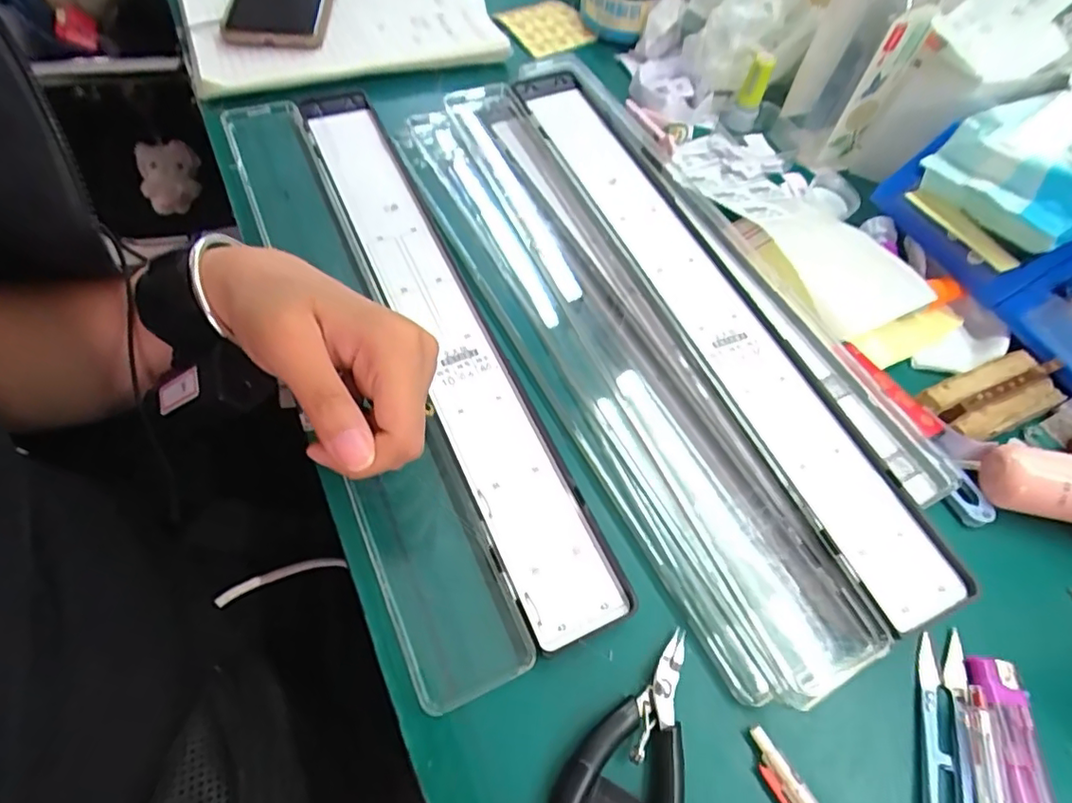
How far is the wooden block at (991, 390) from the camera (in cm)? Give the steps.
Edges: (937, 416), (1061, 365)
Physical span ≈ 8.2 cm
Apparent span = sqrt((1061 - 937)^2 + (416 - 365)^2) = 134 px
Focal length ≈ 580 px
Distance from the camera = focal length * physical span / apparent span = 580 * 8.2 / 134 = 35.5 cm
